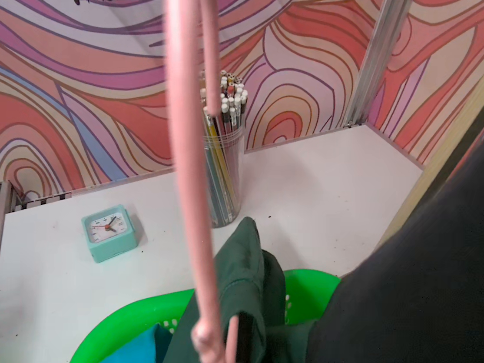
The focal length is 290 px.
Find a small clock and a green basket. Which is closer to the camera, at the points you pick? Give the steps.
Small clock: at (108, 227), depth ~ 40.4 cm
Green basket: at (310, 285), depth ~ 28.5 cm
Comparison: 28.5 < 40.4
Closer to the camera: green basket
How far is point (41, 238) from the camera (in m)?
0.423
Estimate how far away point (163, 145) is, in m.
0.565
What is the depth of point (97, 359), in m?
0.234
